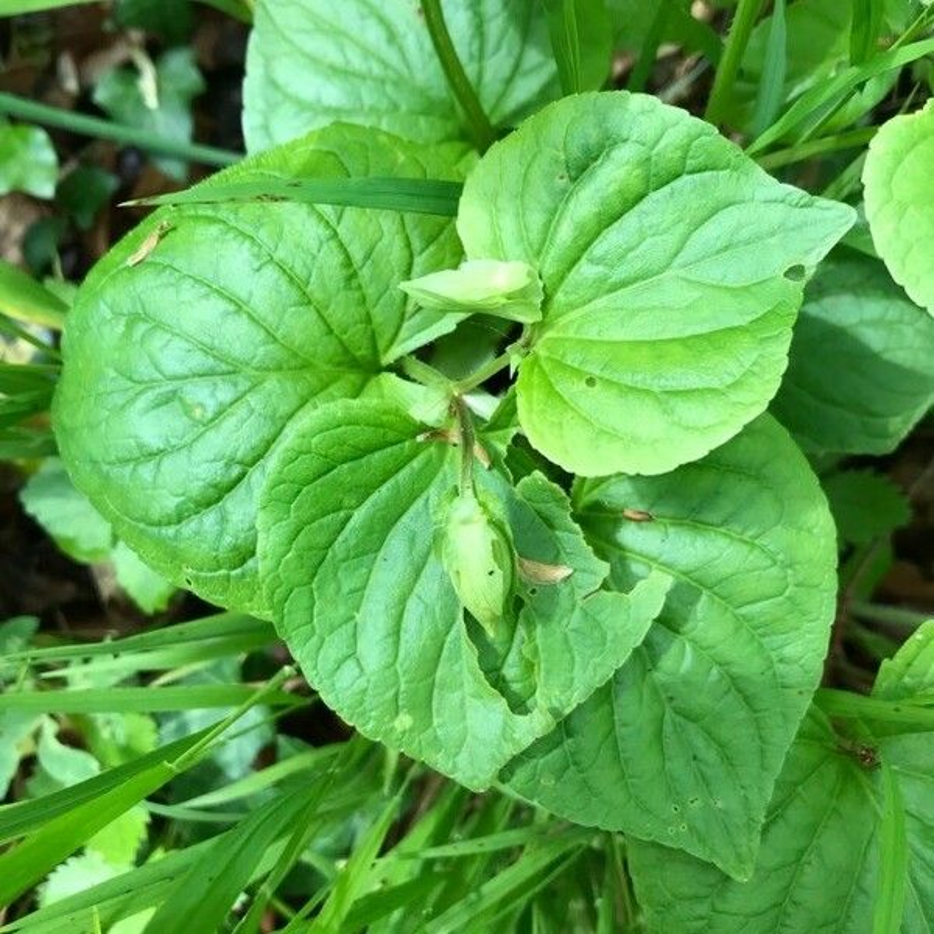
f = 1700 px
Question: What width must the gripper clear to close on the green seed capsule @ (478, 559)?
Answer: 0.3 inches.

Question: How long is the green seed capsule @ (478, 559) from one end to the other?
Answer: 0.6 inches.

